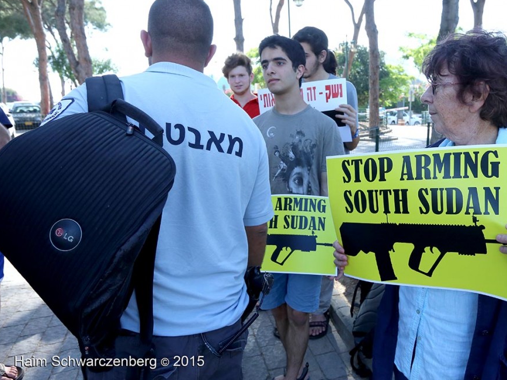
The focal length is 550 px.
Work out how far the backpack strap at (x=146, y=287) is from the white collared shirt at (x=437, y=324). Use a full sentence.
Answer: The distance separating the backpack strap at (x=146, y=287) and the white collared shirt at (x=437, y=324) is roughly 0.72 m.
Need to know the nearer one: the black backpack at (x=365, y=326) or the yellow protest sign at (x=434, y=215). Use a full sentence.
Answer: Of the black backpack at (x=365, y=326) and the yellow protest sign at (x=434, y=215), the lower depth value goes to the yellow protest sign.
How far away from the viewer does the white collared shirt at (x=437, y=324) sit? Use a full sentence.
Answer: The camera depth at the white collared shirt at (x=437, y=324) is 1.38 m.
